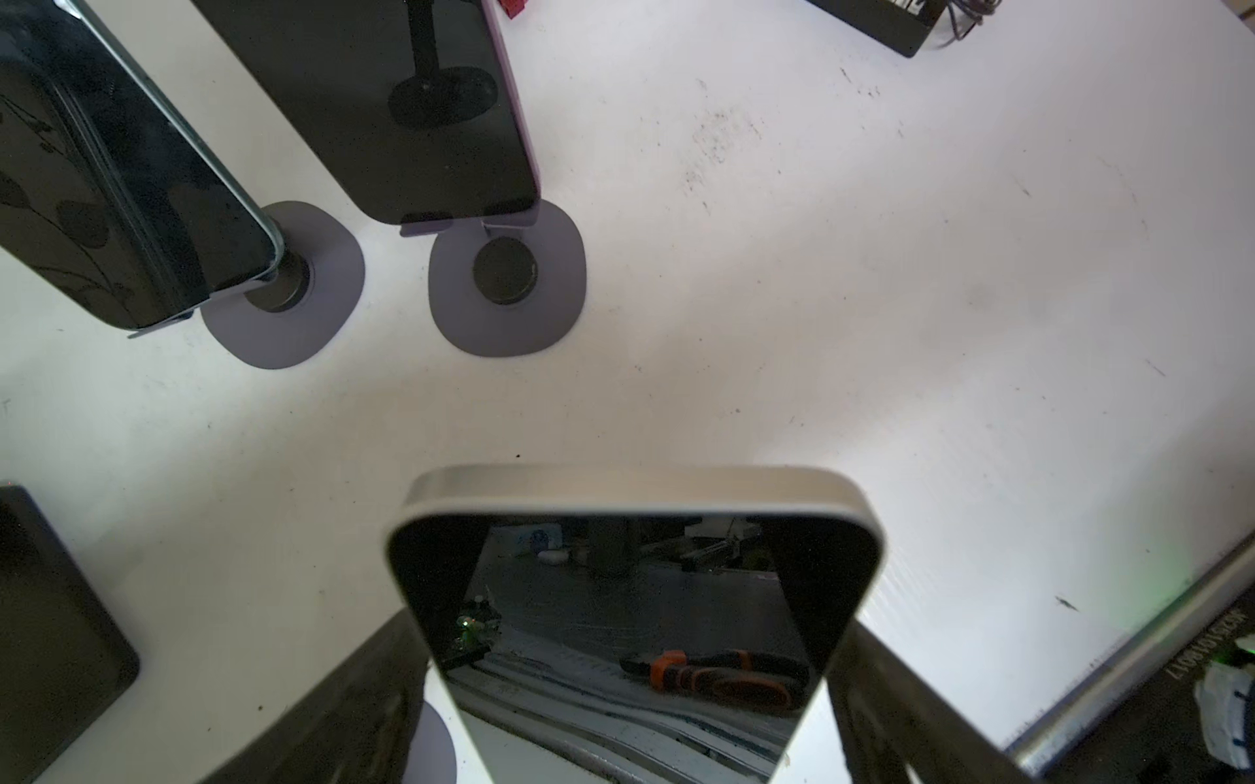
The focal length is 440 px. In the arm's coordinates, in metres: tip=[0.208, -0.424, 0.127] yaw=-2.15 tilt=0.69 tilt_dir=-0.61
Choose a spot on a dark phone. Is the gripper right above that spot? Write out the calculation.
Dark phone: at (128, 219)
Where the gripper would land: (619, 560)
Gap right in the image ≈ -0.171 m
Gap up in the image ≈ 0.115 m
Image right, in the arm's axes = (cos(yaw), sin(yaw)) = (cos(-2.15), sin(-2.15)) = (-0.547, -0.837)
Image up, in the arm's axes = (-sin(yaw), cos(yaw)) = (0.837, -0.547)
Move = gap right × image right + gap up × image up = -0.171 × (-0.547, -0.837) + 0.115 × (0.837, -0.547) = (0.190, 0.080) m
New position = tip + move = (0.208, -0.424) + (0.190, 0.080) = (0.398, -0.344) m
Distance to move = √(0.190² + 0.080²) = 0.206 m
Lined up (within 0.02 m)? 0.206 ≥ 0.02, so no
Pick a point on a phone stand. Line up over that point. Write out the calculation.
Phone stand: at (276, 322)
Where the gripper would land: (619, 560)
Gap right in the image ≈ -0.178 m
Gap up in the image ≈ 0.109 m
Image right, in the arm's axes = (cos(yaw), sin(yaw)) = (cos(-2.15), sin(-2.15)) = (-0.547, -0.837)
Image up, in the arm's axes = (-sin(yaw), cos(yaw)) = (0.837, -0.547)
Move = gap right × image right + gap up × image up = -0.178 × (-0.547, -0.837) + 0.109 × (0.837, -0.547) = (0.189, 0.089) m
New position = tip + move = (0.208, -0.424) + (0.189, 0.089) = (0.397, -0.335) m
Distance to move = √(0.189² + 0.089²) = 0.209 m
Already lined up (within 0.02 m)? 0.209 ≥ 0.02, so no
